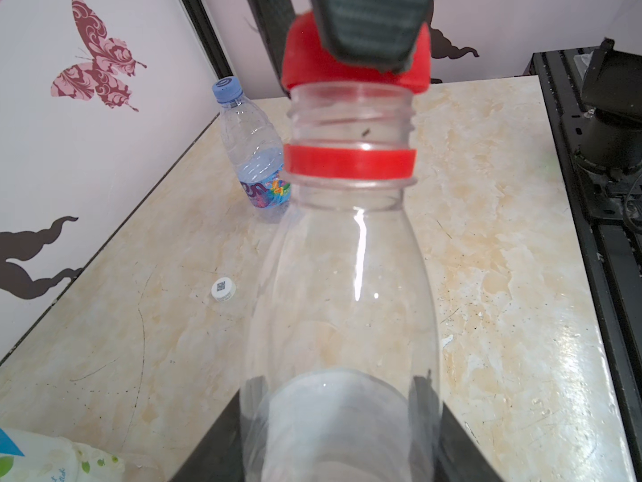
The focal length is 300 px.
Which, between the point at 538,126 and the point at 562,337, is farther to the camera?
the point at 538,126

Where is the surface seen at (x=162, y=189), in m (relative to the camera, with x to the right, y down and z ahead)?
(-0.320, -0.100, 0.614)

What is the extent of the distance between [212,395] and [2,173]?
0.453m

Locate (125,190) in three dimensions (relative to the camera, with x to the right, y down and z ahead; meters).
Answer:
(-0.391, -0.096, 0.612)

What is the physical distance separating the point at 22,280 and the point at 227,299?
0.353 m

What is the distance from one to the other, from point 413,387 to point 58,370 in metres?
0.510

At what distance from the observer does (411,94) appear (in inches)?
2.30

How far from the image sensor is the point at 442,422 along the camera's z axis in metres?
0.073

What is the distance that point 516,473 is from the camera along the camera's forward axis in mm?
231

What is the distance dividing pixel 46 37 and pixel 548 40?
2.905ft

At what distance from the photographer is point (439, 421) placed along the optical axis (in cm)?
7.1

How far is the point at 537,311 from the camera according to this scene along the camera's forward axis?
291 millimetres

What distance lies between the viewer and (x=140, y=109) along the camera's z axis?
0.627m

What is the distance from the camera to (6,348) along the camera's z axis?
0.472m

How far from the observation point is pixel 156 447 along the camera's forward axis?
1.034 ft

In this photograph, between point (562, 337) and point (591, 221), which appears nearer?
point (562, 337)

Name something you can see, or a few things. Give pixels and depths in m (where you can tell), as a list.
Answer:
- blue bottle [256, 155]: 0.388 m
- red-labelled bottle [340, 294]
